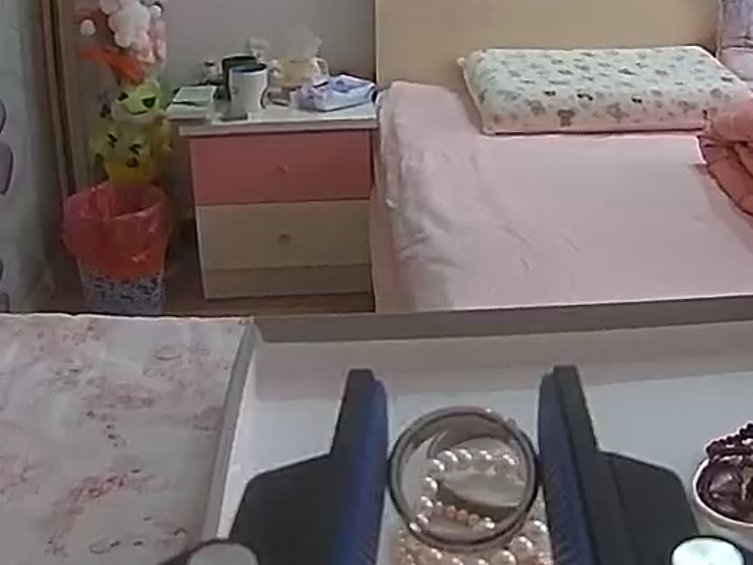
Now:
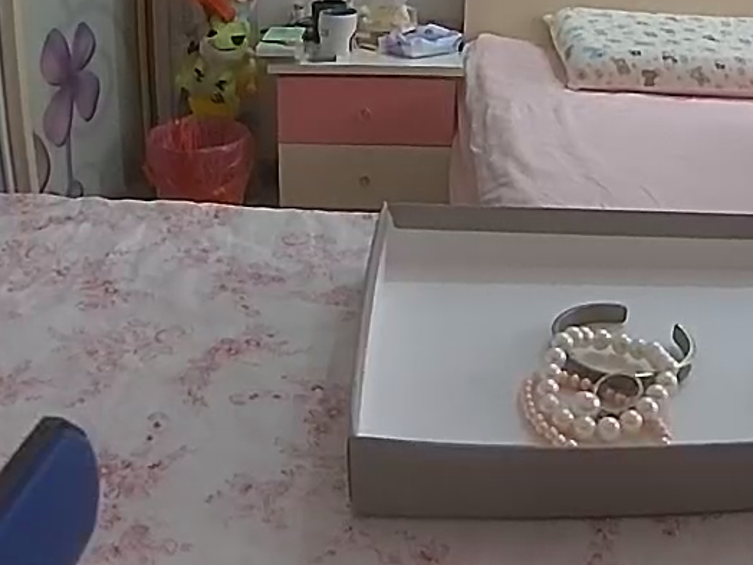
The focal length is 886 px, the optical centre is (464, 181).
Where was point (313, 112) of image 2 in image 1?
[229, 172]
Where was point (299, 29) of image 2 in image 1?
[210, 88]
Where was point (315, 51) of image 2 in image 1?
[227, 109]
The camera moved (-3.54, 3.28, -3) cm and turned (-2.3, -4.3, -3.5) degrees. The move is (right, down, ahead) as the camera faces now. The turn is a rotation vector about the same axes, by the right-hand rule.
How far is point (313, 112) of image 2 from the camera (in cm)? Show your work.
Match in image 1: (229, 172)
Lens distortion: small
Without the rotation = (229, 172) rotated by (2.3, 4.3, 3.5) degrees = (301, 125)
Shift in y = 125 − 112 = 13 px
Pixels from centre = 125 − 181 = -56 px
Depth = (focal length × move down − pixels from centre × move ahead) / shift = (886 × 3.28 − (-56) × (-3)) / 13 = (2906.08 − 168) / 13 = 2738.08 / 13 = 210.6 cm
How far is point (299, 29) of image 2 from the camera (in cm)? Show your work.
Match in image 1: (210, 88)
Lens distortion: too large to triangulate
Depth by eye ≈ 225.3 cm
